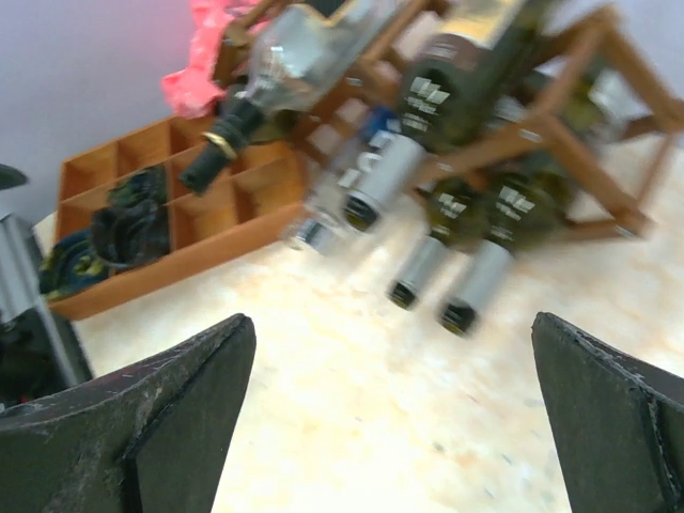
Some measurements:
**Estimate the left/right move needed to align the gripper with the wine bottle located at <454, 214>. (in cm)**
right 5.1 cm

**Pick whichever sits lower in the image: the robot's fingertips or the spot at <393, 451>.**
the spot at <393, 451>

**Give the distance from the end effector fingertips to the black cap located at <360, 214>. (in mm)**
169 mm

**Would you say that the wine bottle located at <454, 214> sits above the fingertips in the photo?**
yes

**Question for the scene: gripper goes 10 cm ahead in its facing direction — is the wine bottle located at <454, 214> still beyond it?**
yes

